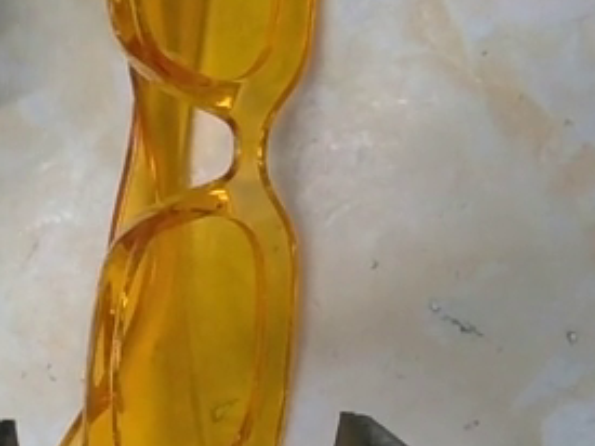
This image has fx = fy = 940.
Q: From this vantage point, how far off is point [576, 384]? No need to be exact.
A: 18 cm
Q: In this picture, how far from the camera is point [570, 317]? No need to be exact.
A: 18 cm
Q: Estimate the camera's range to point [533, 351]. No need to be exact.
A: 19 cm
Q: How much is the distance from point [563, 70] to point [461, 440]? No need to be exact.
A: 7 cm
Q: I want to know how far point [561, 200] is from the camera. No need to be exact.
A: 18 cm
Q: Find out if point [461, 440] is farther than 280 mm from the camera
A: no
